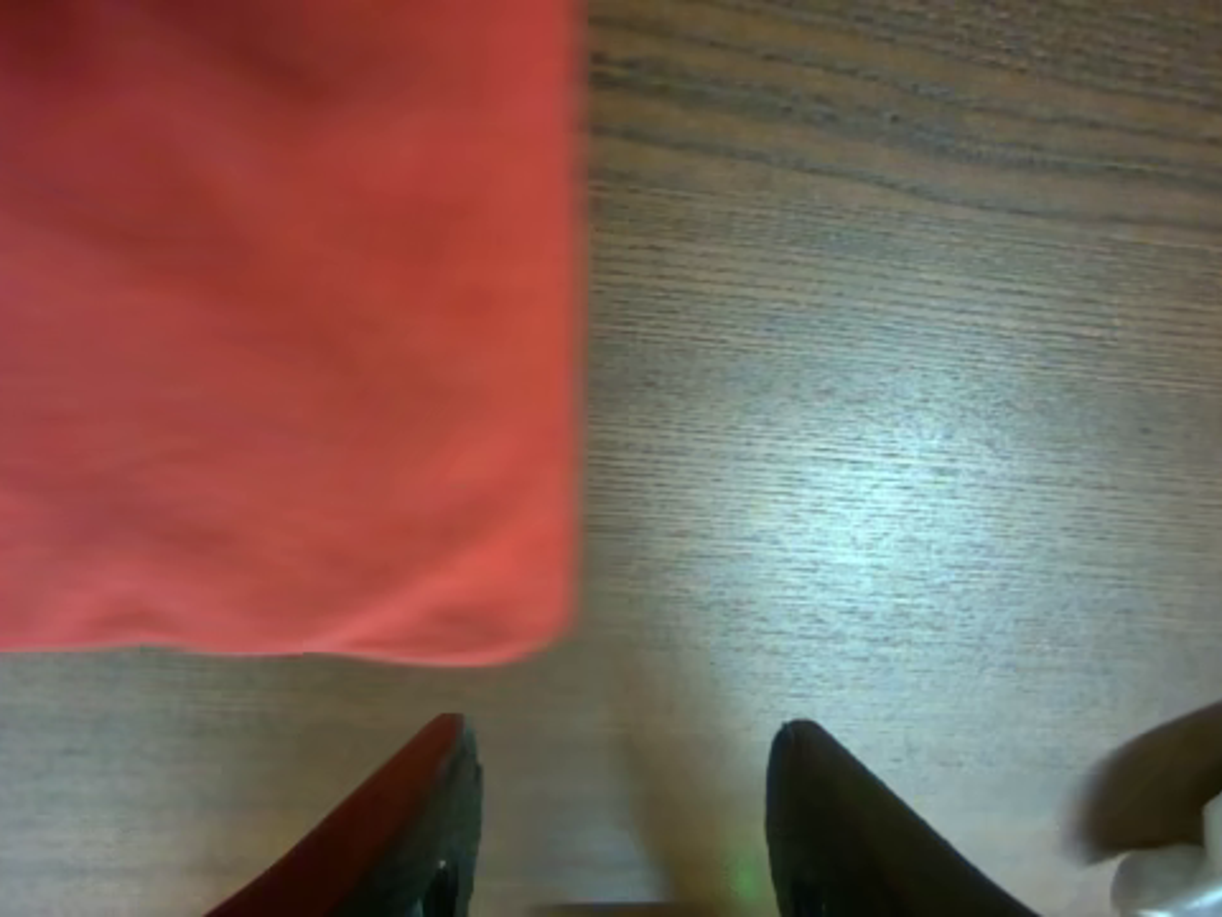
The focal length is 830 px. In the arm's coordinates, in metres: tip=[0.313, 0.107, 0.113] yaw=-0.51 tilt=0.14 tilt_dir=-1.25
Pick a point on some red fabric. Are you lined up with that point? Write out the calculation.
Red fabric: pixel (197, 276)
Spot straight below the gripper: (572, 348)
Offset right in the picture ≈ -0.084 m
Offset up in the picture ≈ 0.021 m
Picture right, in the arm's axes = (cos(yaw), sin(yaw)) = (cos(-0.51), sin(-0.51)) = (0.873, -0.488)
Picture up, in the arm's axes = (-sin(yaw), cos(yaw)) = (0.488, 0.873)
Move = offset right · picture right + offset up · picture up = -0.084 · (0.873, -0.488) + 0.021 · (0.488, 0.873) = (-0.063, 0.059) m
Goal = tip + move = (0.313, 0.107) + (-0.063, 0.059) = (0.250, 0.166) m
Length of the move = √((-0.063)² + 0.059²) = 0.086 m
Lined up (within 0.02 m)? 0.086 ≥ 0.02, so no
